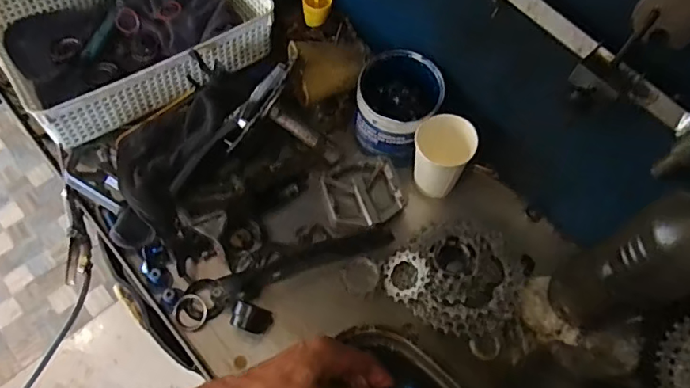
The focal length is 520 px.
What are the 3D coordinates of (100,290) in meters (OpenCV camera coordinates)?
(-0.664, 0.260, 1.395)

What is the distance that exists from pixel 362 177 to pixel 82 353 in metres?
1.076

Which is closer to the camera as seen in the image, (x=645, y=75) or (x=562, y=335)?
(x=645, y=75)

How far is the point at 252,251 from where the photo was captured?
0.606 m

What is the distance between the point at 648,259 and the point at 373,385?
0.249 metres

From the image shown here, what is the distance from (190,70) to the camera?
65.0 centimetres

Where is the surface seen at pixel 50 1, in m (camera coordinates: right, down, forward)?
(-0.413, -0.269, 0.710)

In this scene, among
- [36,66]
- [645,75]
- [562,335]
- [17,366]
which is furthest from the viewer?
[17,366]

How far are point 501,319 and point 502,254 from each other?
7.2 centimetres

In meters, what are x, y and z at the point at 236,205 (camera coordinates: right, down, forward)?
(-0.129, 0.014, 0.618)

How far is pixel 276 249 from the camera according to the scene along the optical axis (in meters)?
0.610

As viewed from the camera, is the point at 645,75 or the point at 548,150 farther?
the point at 548,150

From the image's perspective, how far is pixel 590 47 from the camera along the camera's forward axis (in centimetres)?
45.0

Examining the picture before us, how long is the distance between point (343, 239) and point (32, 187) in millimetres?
1298

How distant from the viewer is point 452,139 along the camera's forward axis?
0.595 m

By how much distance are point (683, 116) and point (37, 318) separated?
151.1 cm

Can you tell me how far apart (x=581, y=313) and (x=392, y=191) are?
246 mm

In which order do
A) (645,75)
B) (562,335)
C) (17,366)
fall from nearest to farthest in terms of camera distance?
(645,75)
(562,335)
(17,366)

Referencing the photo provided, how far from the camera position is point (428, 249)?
1.977 ft

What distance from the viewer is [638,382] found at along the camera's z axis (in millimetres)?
581

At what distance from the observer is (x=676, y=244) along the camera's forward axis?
411 mm

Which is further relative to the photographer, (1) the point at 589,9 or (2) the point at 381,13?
(2) the point at 381,13

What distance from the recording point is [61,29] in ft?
2.315
